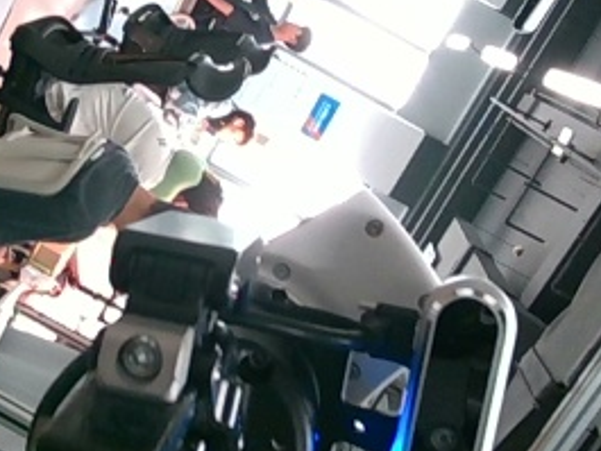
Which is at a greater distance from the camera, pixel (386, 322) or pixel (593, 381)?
pixel (593, 381)
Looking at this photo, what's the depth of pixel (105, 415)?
19.7 cm
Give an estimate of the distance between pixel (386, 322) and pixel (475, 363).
3.5 cm
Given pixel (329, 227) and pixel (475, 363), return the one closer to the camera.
pixel (475, 363)
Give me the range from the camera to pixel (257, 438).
29.0 cm
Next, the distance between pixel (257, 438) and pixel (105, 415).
10.1 cm
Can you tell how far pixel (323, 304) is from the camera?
32.1 cm
